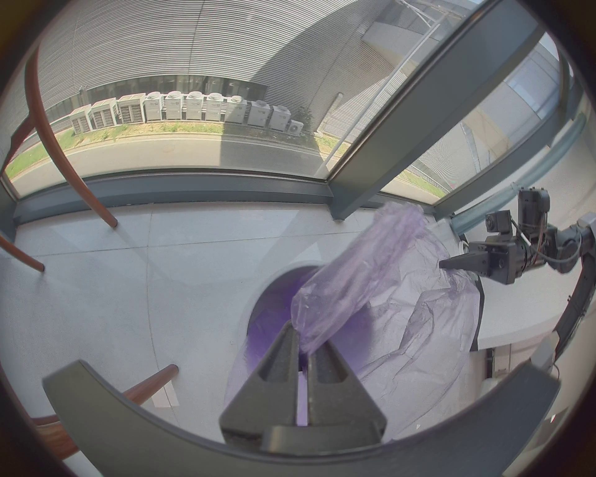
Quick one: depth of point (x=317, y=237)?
584 mm from the camera.
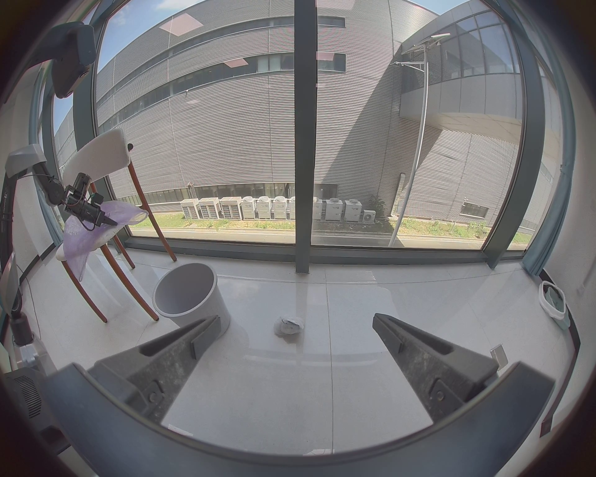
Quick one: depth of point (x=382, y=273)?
772 mm from the camera.
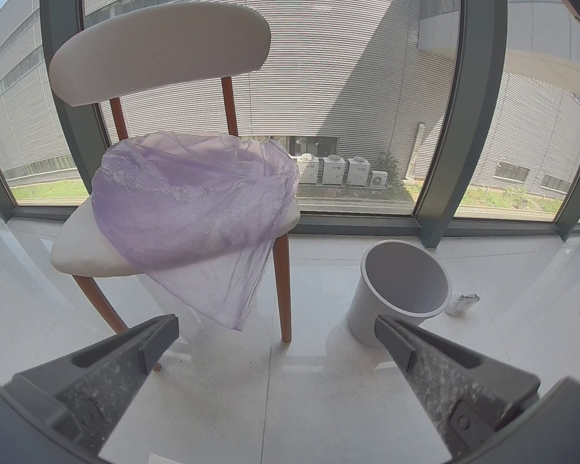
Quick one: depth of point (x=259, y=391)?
457 mm from the camera.
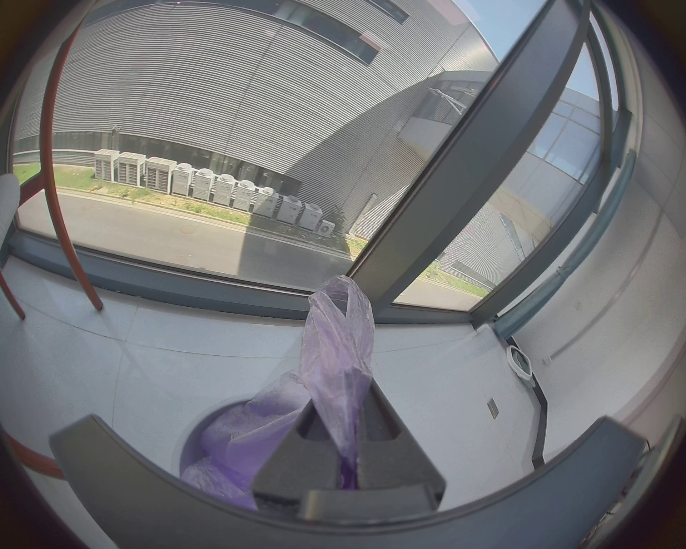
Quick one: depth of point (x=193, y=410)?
282 mm from the camera.
